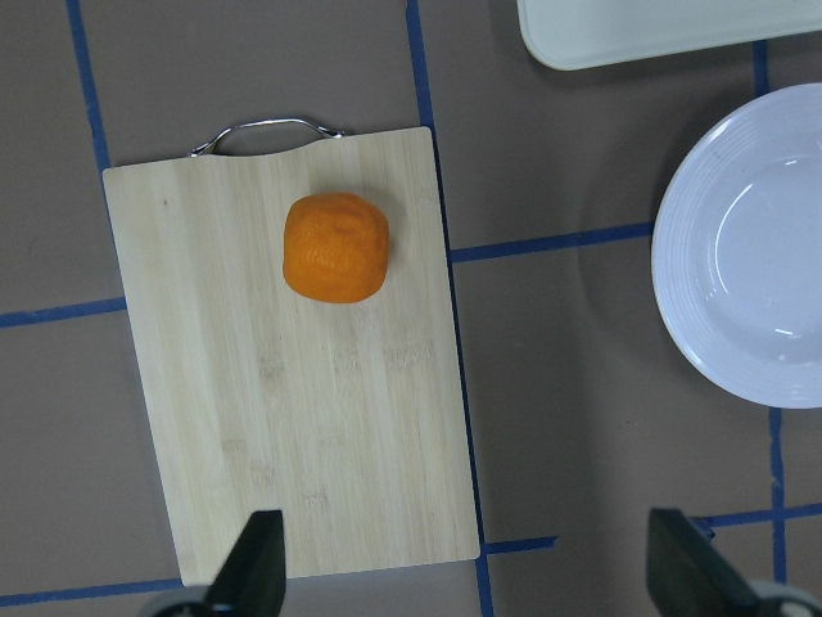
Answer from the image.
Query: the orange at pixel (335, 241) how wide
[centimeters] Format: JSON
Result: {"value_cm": 6.5}
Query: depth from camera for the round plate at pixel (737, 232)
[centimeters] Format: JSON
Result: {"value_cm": 43.4}
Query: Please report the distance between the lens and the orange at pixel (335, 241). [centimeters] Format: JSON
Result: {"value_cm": 36.4}
